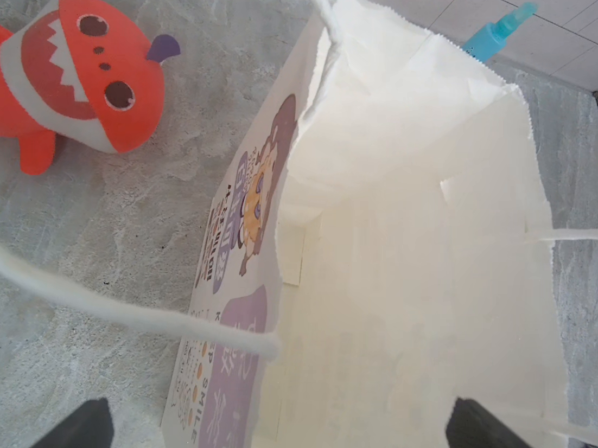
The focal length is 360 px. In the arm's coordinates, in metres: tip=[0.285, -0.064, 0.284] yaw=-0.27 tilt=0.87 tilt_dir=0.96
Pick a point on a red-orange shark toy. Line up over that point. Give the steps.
Red-orange shark toy: pixel (48, 83)
Where the gripper would land: (246, 398)
Gap right in the image ~ -0.118 m
Gap up in the image ~ 0.195 m
Image right, in the arm's axes = (cos(yaw), sin(yaw)) = (cos(-0.27), sin(-0.27)) = (0.964, -0.267)
Image up, in the arm's axes = (-sin(yaw), cos(yaw)) = (0.267, 0.964)
Move = gap right * image right + gap up * image up = -0.118 * (0.964, -0.267) + 0.195 * (0.267, 0.964) = (-0.062, 0.219) m
New position = tip + move = (0.285, -0.064) + (-0.062, 0.219) = (0.223, 0.155) m
Distance to move = sqrt((-0.062)**2 + 0.219**2) = 0.228 m
Lined up before the move (within 0.02 m)? 0.228 >= 0.02, so no
